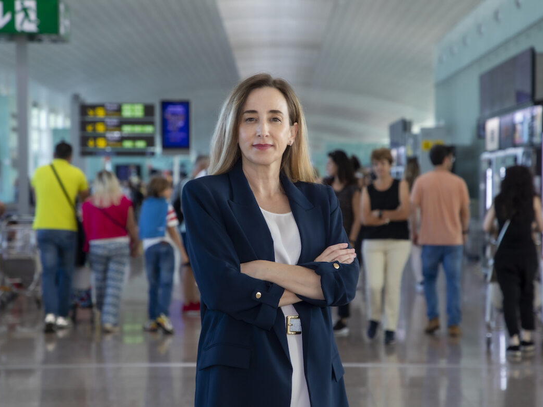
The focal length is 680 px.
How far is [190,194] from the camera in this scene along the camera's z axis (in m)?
2.06

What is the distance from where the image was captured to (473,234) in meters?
13.6

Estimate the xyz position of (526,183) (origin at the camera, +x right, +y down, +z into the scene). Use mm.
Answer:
(2179, -167, 5877)

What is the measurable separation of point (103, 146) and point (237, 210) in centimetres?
1390

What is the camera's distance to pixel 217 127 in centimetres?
222

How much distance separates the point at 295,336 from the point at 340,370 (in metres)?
0.20

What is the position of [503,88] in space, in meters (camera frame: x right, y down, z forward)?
(4.24, -2.10, 12.56)

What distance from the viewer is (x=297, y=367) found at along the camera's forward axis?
6.61 ft

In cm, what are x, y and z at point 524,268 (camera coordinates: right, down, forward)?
(216, 56, 586)

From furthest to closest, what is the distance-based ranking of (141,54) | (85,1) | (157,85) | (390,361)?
1. (157,85)
2. (141,54)
3. (85,1)
4. (390,361)

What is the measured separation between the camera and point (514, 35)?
41.5ft

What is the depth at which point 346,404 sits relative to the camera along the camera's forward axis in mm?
2141

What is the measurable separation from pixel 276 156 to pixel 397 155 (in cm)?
1851

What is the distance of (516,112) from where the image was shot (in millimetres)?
11177

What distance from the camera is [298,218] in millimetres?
2123

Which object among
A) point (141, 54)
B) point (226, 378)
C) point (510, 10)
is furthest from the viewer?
point (141, 54)

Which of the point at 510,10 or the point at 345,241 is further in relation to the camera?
the point at 510,10

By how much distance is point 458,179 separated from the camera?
671cm

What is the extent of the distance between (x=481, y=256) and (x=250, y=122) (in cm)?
1024

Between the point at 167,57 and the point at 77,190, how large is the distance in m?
26.5

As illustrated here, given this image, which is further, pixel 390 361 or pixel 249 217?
pixel 390 361

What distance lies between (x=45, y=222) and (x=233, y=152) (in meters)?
5.33

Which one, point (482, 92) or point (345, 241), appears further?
point (482, 92)
